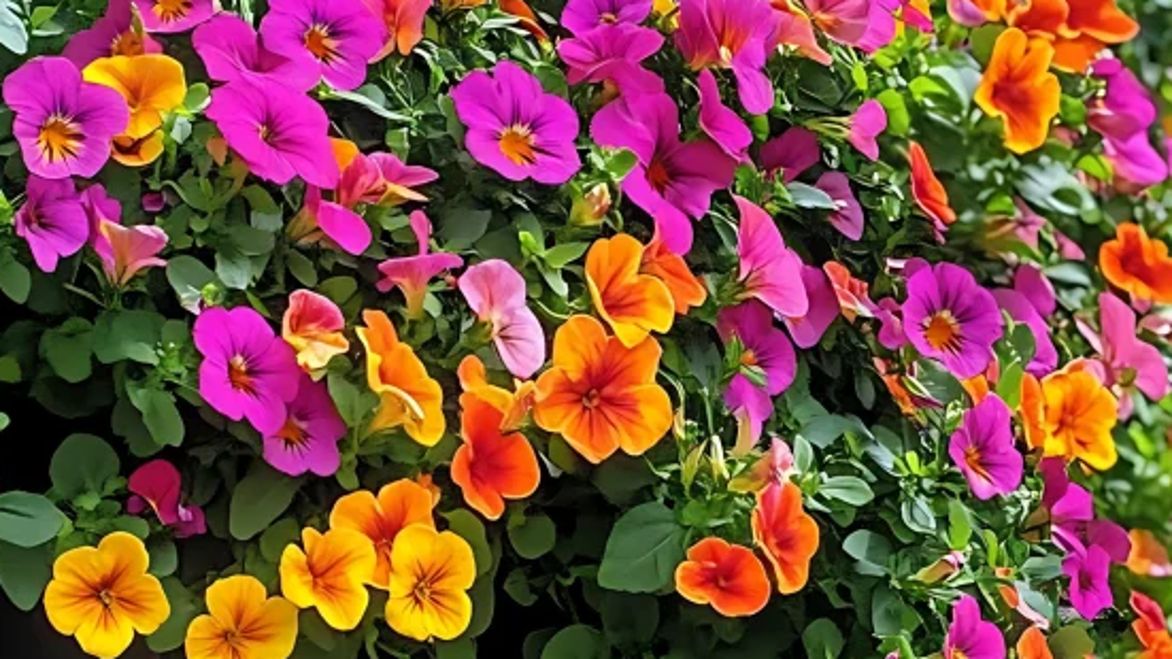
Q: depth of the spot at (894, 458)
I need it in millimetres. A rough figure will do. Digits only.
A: 1059
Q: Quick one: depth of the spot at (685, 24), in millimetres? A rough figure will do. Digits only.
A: 1048
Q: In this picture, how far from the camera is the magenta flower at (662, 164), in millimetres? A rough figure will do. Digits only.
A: 1048
